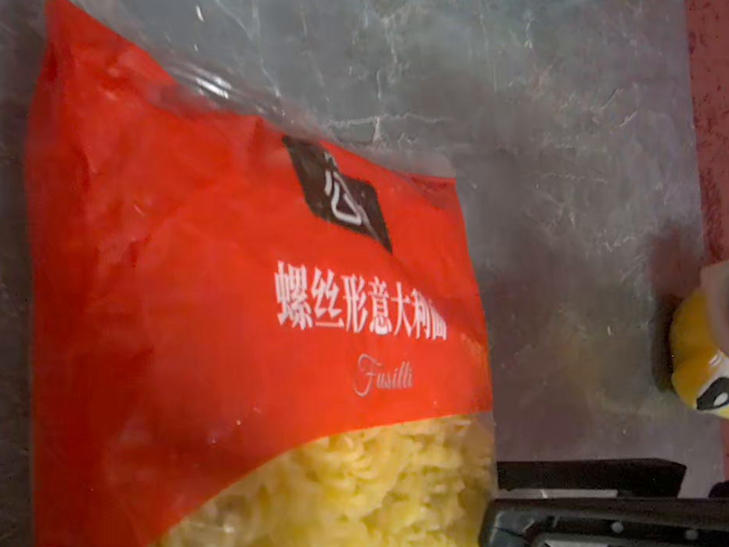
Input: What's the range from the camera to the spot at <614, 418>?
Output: Somewhere near 40.2cm.
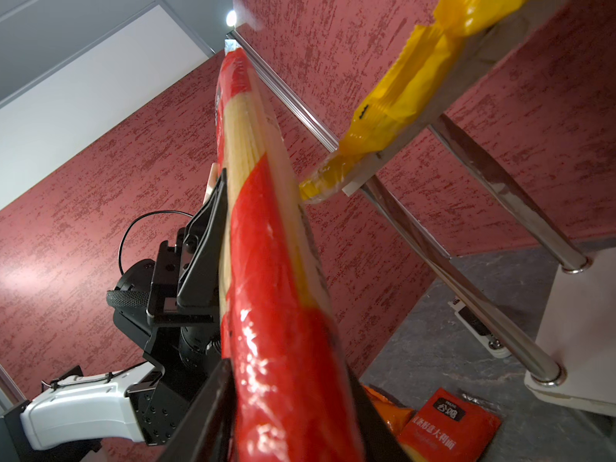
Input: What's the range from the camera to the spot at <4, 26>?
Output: Somewhere near 106.5cm.
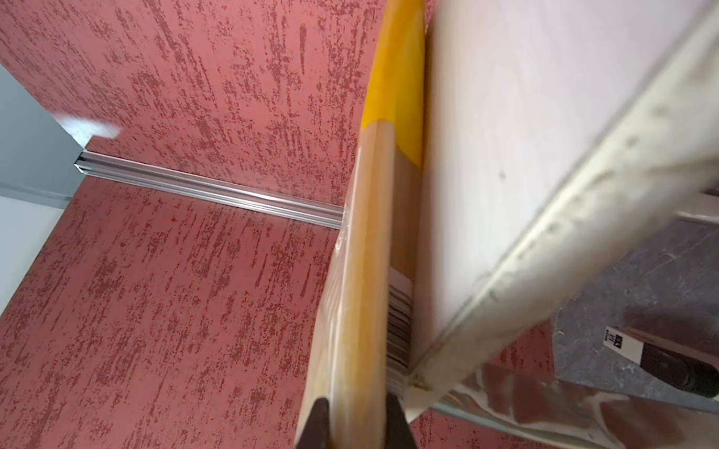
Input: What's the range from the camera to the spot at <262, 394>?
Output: Somewhere near 59.0cm.
